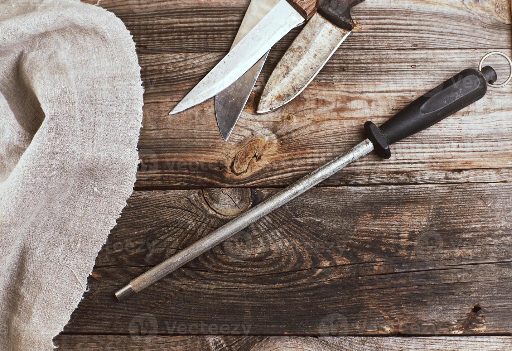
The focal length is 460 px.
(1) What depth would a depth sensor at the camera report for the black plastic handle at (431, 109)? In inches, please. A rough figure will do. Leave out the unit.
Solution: 14
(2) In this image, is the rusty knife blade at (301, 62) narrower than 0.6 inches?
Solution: no
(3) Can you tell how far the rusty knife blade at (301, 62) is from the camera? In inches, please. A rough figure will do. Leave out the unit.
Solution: 15
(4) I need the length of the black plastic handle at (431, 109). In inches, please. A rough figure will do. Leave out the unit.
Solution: 4
